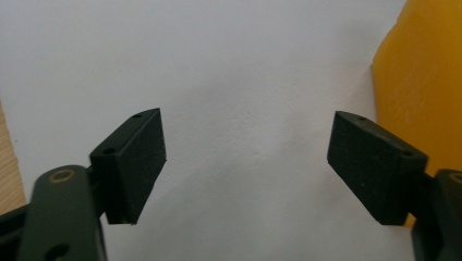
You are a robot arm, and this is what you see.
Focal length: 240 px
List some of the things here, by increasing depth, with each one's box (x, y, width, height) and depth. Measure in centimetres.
- yellow object: [373, 0, 89, 175]; 10.5 cm
- white board: [0, 0, 413, 261]; 15.7 cm

